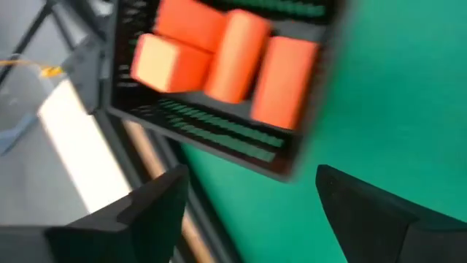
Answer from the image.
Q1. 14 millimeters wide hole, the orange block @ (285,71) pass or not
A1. no

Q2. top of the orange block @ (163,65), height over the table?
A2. Its top is 64 millimeters up.

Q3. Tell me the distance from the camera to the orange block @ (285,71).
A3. Looks like 146 millimeters.

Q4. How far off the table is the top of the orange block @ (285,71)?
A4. It reaches 39 millimeters.

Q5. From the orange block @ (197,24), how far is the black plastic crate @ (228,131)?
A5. Straight line: 80 millimeters.

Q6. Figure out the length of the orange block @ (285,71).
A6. 54 millimeters end to end.

